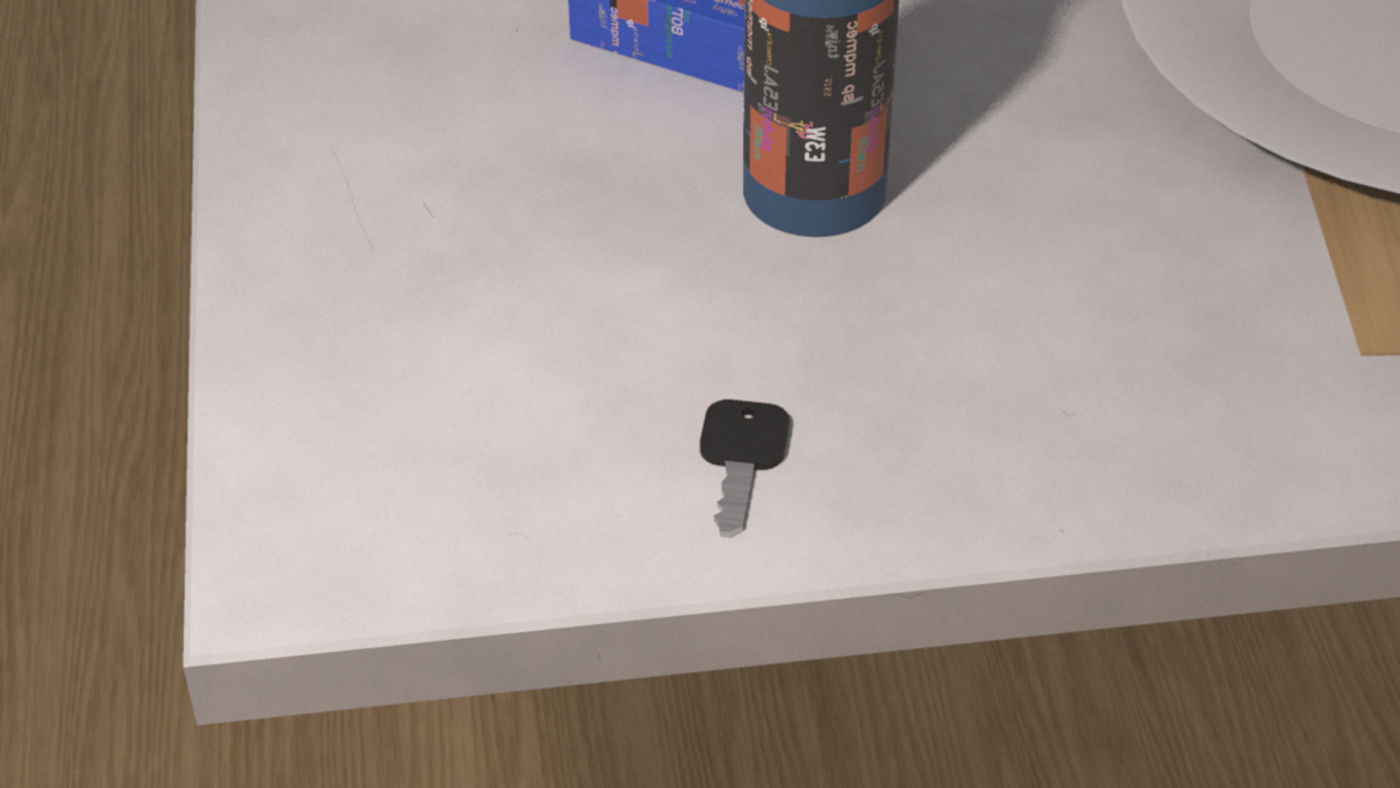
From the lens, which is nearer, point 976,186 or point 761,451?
point 761,451

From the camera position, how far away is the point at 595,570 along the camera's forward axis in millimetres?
671

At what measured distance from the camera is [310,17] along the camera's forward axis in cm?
85.2

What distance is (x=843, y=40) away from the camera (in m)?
0.716

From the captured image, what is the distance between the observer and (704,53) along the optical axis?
2.680 ft

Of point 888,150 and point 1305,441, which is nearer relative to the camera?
point 1305,441

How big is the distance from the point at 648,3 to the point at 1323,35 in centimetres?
22.9

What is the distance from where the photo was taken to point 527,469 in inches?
27.47

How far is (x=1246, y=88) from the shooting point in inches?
31.54

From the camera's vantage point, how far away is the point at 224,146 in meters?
0.802

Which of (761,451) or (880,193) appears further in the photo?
(880,193)

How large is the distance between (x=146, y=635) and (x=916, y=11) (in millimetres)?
1053

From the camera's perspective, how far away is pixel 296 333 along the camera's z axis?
73.8 centimetres

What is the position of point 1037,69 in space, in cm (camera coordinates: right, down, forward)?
(11.4, -10.9, 83.0)

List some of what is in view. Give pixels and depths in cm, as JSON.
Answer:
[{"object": "key", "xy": [741, 451], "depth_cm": 69.8}]

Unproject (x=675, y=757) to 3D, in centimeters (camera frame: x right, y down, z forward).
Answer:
(-1.7, 24.6, 166.9)

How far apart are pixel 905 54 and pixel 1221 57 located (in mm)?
105

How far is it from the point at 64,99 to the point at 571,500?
5.295 feet
